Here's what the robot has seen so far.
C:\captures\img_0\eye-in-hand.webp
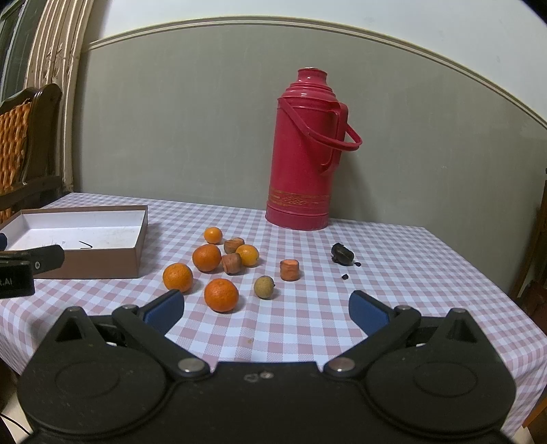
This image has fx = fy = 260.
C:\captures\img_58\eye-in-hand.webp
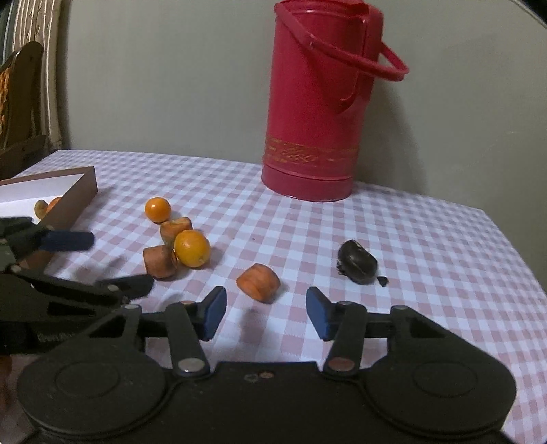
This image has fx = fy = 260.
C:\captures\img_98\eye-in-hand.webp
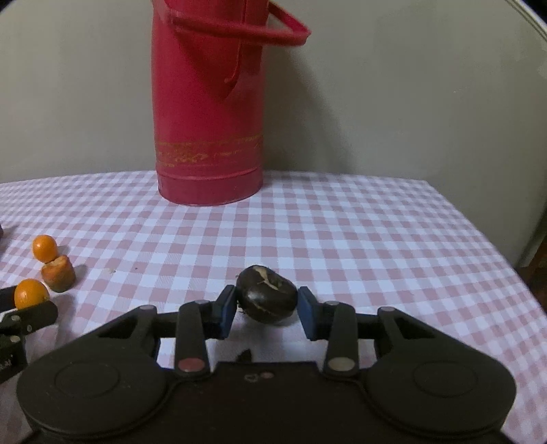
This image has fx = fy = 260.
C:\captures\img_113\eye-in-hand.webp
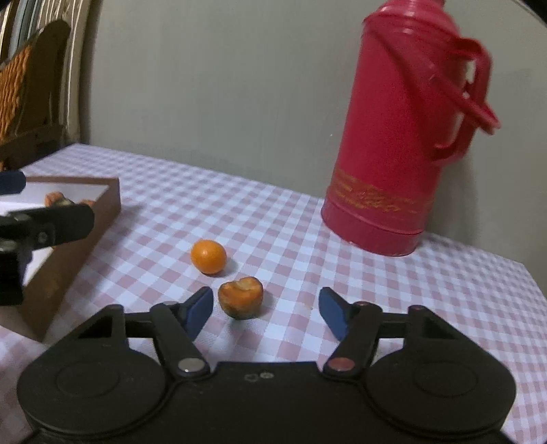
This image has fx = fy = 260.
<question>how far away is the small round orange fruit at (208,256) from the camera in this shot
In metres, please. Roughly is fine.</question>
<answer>0.22</answer>
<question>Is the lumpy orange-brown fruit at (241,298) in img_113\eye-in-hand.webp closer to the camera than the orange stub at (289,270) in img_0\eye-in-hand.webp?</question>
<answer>yep</answer>
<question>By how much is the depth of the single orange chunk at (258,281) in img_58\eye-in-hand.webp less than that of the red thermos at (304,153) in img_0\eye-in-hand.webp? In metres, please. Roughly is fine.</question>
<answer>0.32</answer>
